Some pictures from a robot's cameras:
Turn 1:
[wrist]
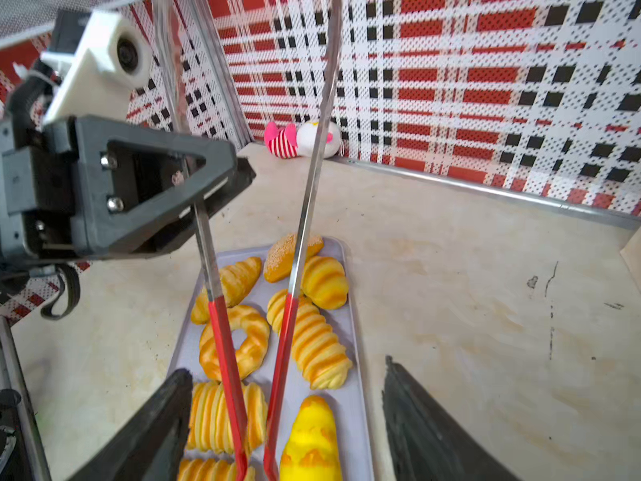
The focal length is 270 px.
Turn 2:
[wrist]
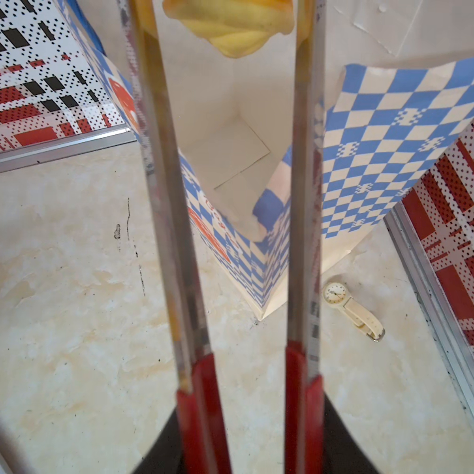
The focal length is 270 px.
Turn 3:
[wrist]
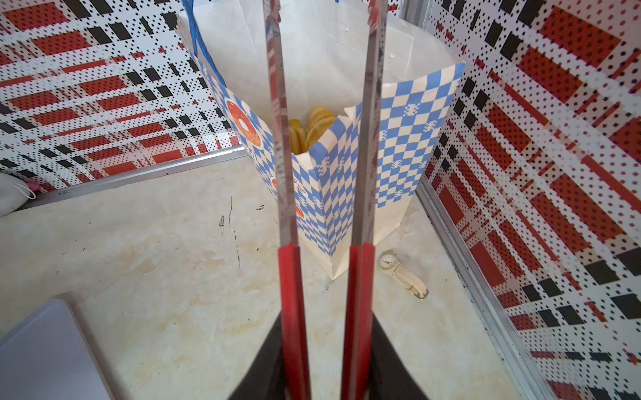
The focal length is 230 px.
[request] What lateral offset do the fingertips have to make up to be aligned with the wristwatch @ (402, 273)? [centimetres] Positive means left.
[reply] -11.8
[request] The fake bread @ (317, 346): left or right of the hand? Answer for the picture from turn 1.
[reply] right
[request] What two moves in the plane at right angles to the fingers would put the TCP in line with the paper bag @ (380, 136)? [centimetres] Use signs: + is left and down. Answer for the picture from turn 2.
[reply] (-6.6, -6.8)
